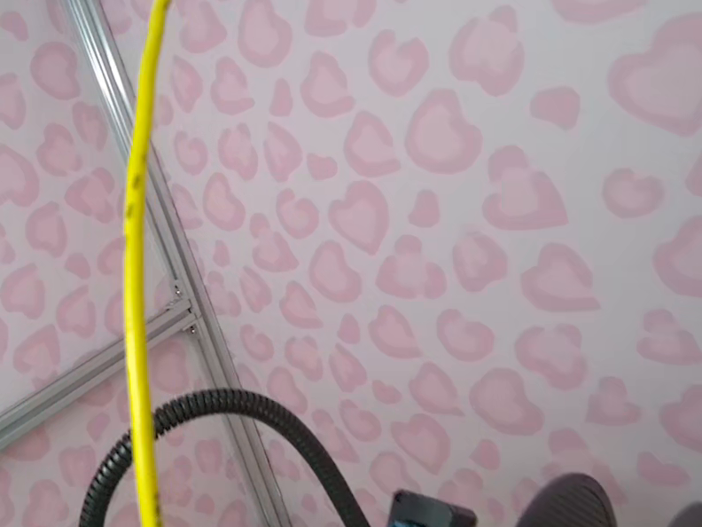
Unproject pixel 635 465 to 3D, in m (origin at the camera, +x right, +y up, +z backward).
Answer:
(0.249, -0.177, -0.621)

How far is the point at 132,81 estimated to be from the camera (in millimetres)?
782

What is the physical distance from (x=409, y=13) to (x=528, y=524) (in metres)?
0.417

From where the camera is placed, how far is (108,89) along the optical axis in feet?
2.522

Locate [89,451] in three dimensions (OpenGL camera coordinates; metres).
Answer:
(-0.340, -0.232, -0.712)

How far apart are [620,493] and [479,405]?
0.463ft

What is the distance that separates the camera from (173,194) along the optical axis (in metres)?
0.823

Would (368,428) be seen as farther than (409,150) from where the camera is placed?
Yes

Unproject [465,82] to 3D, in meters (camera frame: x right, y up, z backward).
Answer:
(0.091, 0.146, -0.586)

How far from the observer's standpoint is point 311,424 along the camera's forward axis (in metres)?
0.837

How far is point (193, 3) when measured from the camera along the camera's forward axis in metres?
0.697

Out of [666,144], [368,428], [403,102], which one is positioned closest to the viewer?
[666,144]

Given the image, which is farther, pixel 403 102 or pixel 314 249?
pixel 314 249

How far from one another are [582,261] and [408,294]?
0.560ft

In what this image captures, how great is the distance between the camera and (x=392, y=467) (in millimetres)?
783

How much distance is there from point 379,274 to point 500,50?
0.781ft

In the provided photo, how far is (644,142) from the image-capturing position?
0.537 meters

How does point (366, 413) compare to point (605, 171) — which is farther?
point (366, 413)

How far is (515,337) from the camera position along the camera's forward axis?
2.103 feet

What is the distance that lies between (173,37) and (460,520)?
0.637m

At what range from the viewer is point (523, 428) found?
0.670 m

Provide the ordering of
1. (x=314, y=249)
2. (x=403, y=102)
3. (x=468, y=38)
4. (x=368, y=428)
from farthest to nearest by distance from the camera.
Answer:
(x=368, y=428) > (x=314, y=249) > (x=403, y=102) > (x=468, y=38)

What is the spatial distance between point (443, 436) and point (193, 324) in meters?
0.361
